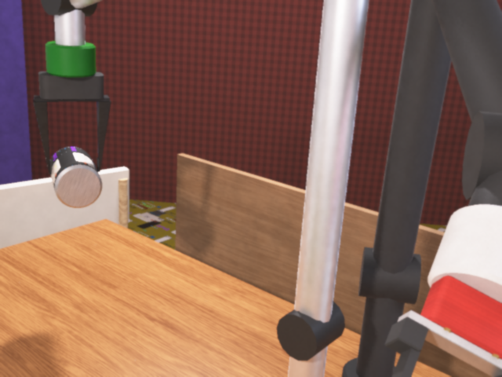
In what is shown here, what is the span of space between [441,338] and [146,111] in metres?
3.477

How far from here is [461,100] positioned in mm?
3527

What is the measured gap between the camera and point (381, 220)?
0.743 metres

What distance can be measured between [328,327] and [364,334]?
0.183 metres

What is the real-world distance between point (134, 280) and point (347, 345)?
17.71 inches

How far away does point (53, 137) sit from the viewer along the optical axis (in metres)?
3.791

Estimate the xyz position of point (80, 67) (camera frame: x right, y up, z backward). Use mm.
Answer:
(-259, 184, -855)

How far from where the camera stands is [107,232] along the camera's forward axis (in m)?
1.373

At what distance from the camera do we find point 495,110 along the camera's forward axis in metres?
0.449

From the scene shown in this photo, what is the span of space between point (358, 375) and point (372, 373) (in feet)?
0.096

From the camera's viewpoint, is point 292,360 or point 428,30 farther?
point 292,360

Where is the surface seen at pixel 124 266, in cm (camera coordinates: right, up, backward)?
(-27.2, -16.7, -120.6)

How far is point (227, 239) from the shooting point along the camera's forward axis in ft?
5.087

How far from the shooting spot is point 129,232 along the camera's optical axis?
4.532 ft

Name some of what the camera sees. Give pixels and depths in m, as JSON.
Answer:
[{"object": "can", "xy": [75, 177], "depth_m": 0.892}]

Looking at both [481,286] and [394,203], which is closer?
[481,286]

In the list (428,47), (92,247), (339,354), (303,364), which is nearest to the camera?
(428,47)

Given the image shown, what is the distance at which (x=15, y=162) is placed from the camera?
3.306 metres
